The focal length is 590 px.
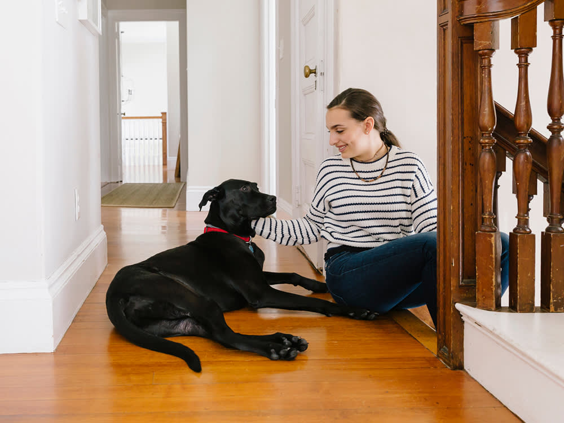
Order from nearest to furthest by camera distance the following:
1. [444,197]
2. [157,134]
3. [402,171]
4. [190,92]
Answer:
[444,197] < [402,171] < [190,92] < [157,134]

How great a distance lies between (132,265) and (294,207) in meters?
1.74

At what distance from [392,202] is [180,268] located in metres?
0.77

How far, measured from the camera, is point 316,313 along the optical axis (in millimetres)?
2176

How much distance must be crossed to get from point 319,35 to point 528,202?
5.18 feet

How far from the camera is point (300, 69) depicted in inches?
135

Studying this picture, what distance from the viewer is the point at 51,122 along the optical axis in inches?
73.4

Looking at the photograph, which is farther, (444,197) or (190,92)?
(190,92)

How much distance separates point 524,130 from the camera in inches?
56.6

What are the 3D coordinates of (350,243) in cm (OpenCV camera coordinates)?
(25, 12, 212)

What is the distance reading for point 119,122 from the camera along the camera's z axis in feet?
27.5

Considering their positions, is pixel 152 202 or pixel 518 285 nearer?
pixel 518 285

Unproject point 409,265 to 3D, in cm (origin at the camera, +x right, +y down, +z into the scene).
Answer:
(41, 17, 189)

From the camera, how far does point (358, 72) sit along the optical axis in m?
2.61

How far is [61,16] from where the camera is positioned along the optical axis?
205 centimetres

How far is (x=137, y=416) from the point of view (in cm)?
135

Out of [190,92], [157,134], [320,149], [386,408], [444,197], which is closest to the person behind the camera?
[386,408]

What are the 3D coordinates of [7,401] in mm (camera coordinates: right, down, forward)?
(-669, 463, 1433)

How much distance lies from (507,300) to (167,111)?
35.7 feet

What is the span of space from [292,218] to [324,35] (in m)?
1.28

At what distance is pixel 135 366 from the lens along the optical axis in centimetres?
166

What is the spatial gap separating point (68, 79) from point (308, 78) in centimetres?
134

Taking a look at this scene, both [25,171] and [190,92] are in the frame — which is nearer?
[25,171]
